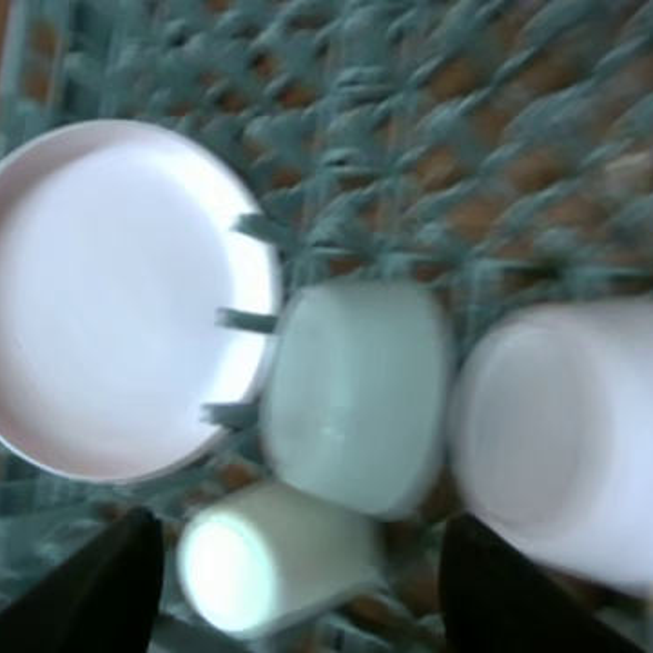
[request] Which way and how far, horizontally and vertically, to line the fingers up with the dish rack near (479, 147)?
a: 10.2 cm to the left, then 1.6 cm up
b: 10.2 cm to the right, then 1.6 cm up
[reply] b: 10.2 cm to the right, then 1.6 cm up
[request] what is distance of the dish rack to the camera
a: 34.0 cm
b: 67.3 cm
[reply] a: 34.0 cm
